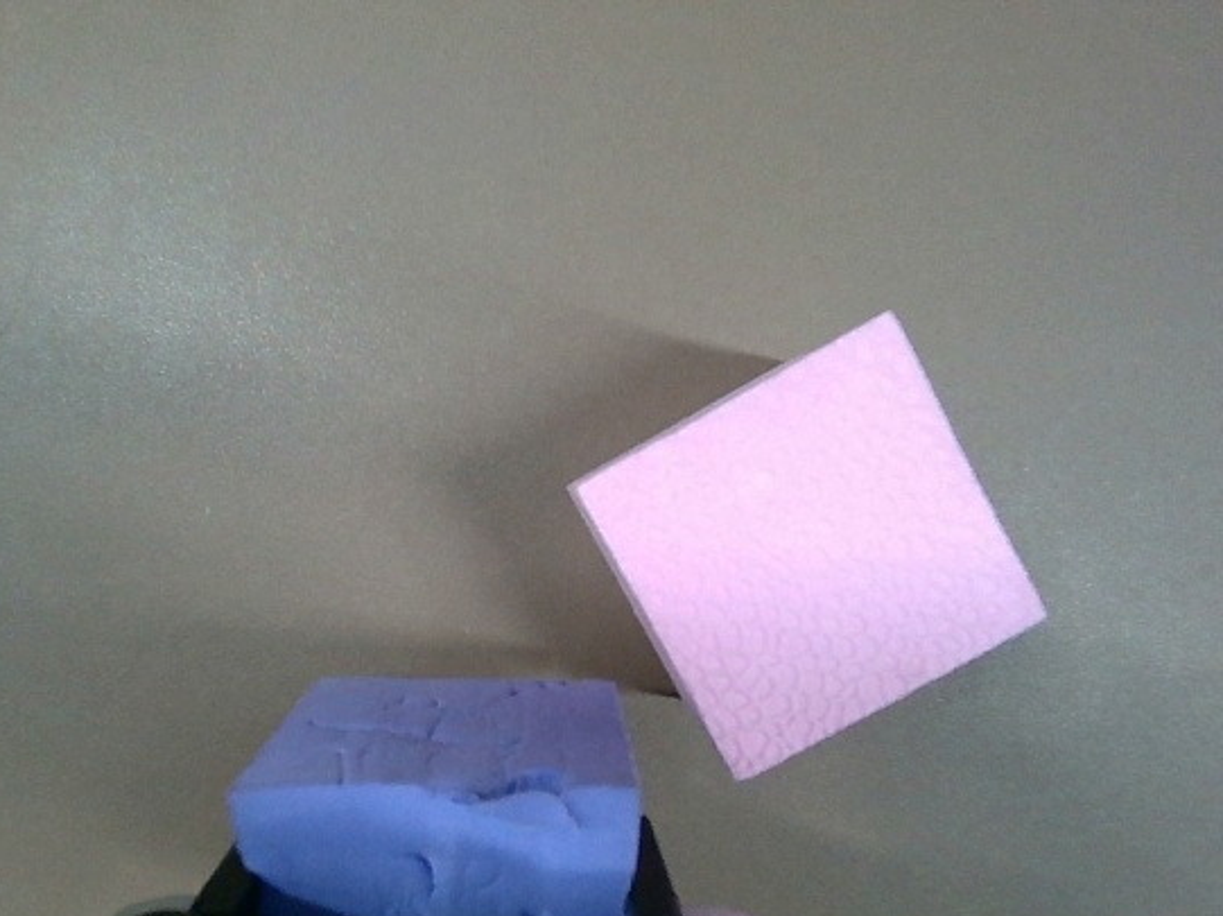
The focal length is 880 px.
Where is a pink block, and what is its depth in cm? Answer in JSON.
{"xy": [812, 559], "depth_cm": 14.8}
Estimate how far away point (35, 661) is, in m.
0.218
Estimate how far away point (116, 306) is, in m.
0.210
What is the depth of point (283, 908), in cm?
13.3
